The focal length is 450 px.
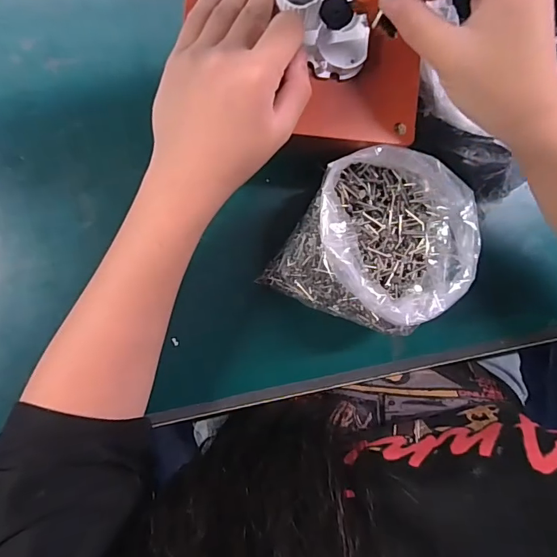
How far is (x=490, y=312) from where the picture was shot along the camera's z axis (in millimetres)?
365

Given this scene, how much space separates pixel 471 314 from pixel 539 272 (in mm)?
69

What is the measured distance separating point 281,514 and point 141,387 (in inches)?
5.19

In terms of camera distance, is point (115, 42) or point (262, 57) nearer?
point (262, 57)

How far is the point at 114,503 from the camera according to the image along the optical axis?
0.250 metres

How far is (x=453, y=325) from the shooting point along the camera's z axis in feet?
1.182

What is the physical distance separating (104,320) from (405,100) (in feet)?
0.767

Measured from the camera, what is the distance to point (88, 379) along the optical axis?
271 mm

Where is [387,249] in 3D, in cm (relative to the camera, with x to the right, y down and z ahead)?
(7.4, -1.9, 30.4)

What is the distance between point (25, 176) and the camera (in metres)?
0.340

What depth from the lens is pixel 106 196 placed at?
34.6 cm

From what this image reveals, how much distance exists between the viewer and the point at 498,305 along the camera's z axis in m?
0.366

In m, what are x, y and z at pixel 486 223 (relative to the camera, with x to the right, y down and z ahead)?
(0.170, -0.045, 0.365)

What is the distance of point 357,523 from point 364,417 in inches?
5.39

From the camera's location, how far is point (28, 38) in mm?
338

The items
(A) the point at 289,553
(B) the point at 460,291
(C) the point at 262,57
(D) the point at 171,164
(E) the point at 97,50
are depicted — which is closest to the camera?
(A) the point at 289,553

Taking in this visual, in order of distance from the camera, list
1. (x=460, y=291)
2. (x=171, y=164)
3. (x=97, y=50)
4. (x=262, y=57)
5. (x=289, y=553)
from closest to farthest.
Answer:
(x=289, y=553) → (x=262, y=57) → (x=171, y=164) → (x=460, y=291) → (x=97, y=50)

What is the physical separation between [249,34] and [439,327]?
0.253m

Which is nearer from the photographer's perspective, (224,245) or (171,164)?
(171,164)

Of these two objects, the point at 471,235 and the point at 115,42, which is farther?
the point at 115,42

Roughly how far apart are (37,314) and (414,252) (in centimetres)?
28.3

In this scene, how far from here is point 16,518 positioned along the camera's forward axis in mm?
244

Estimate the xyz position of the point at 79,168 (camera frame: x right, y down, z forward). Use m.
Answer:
(-0.152, -0.084, 0.341)
